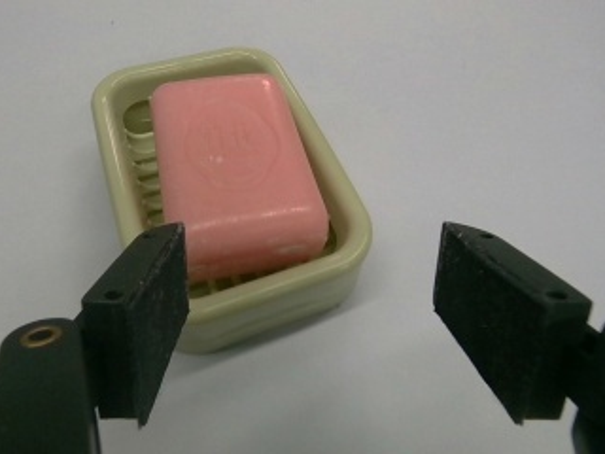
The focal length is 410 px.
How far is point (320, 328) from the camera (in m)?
0.155
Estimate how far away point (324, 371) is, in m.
0.147
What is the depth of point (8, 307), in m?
0.154
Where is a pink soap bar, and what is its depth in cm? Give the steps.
Location: (239, 190)
Edge pixels: (161, 185), (309, 163)
Size in pixels = √((309 − 161)² + (185 − 163)²) = 150 px
Physical size ≈ 5.1 cm
Depth = focal length × physical size / size in pixels = 410 × 5.1 / 150 = 13.9 cm
